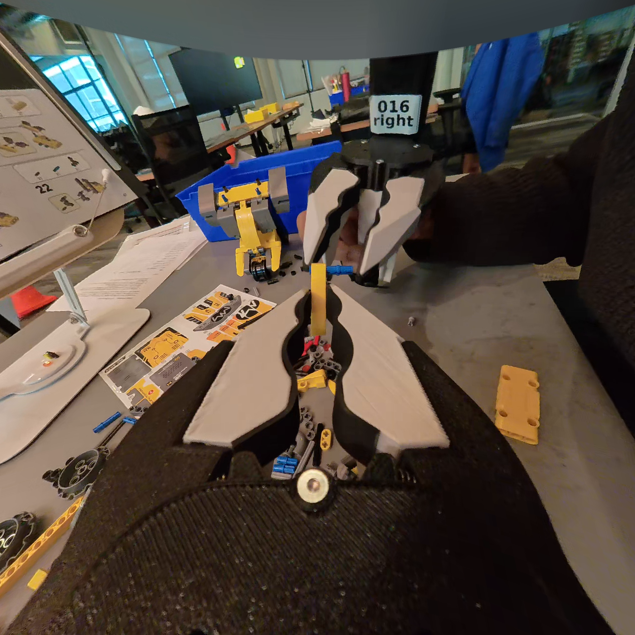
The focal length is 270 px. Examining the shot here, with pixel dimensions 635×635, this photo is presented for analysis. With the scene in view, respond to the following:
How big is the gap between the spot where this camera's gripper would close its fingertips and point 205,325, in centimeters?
24.7

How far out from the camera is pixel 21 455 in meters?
0.26

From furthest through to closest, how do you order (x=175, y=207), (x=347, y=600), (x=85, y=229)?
1. (x=175, y=207)
2. (x=85, y=229)
3. (x=347, y=600)

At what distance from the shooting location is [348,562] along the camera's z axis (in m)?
0.04

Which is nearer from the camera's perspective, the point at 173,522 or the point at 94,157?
the point at 173,522

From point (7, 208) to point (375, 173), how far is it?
32.6 centimetres

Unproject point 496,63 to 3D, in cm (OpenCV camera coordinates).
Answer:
(88.7, -125.8, 131.6)

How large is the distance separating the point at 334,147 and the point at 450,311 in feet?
1.53

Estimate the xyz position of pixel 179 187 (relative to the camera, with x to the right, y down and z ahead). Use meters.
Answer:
(-0.984, -0.925, 1.898)

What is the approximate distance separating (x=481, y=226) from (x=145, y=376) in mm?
401

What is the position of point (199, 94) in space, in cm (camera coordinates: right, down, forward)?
(-209.3, -395.4, 472.9)

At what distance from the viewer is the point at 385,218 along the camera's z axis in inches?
6.27

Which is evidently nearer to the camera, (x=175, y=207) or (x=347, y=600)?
(x=347, y=600)

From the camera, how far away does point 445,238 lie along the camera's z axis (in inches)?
11.69

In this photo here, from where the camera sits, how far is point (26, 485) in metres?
0.23

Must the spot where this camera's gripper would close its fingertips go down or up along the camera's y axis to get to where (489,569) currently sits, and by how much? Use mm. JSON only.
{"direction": "down", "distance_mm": 54}

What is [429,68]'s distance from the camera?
0.18 metres

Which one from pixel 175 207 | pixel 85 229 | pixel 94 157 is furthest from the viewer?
pixel 175 207

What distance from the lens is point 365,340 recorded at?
97mm

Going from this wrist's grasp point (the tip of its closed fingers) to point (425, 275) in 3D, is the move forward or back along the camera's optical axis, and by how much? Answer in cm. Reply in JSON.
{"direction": "forward", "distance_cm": 17.7}

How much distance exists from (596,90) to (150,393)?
558.2 centimetres

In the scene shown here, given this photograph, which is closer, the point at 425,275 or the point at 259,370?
the point at 259,370

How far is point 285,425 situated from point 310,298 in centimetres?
7.4

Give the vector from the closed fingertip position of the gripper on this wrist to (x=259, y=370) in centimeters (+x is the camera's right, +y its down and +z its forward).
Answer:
(-1.8, 3.1, -6.9)

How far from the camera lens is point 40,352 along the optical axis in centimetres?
37.5

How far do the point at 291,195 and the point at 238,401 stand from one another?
0.44 metres

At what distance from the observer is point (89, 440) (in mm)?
252
